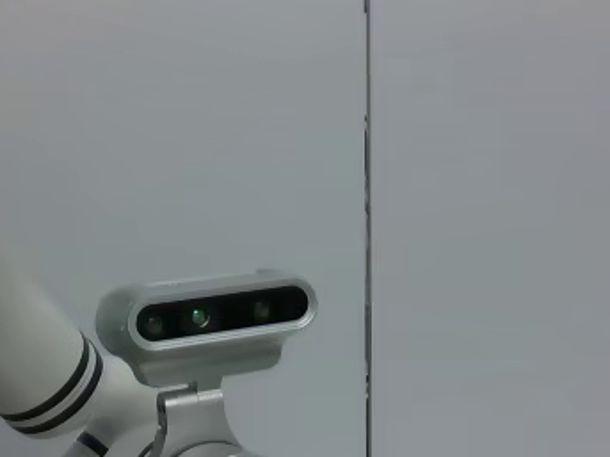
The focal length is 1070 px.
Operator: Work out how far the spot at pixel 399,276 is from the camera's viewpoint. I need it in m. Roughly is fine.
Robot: 0.80m
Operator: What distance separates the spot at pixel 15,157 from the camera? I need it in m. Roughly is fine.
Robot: 0.79m
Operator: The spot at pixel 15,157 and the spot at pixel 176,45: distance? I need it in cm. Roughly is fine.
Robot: 14cm
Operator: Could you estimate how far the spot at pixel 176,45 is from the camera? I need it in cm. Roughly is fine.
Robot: 78cm
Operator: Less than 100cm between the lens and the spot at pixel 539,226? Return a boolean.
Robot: true
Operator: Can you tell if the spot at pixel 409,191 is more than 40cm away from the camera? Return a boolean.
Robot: true
